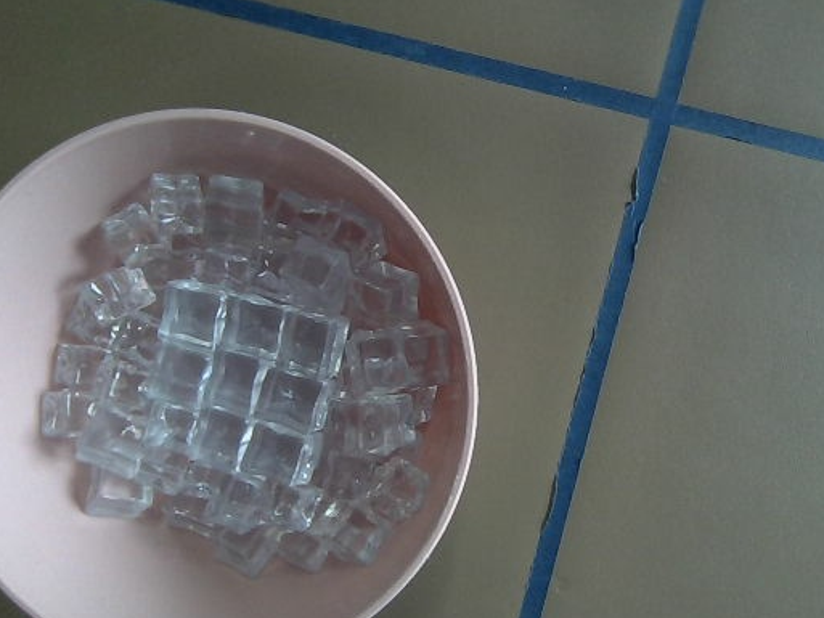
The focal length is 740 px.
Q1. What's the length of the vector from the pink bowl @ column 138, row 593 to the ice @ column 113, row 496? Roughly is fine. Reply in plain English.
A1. 4 cm

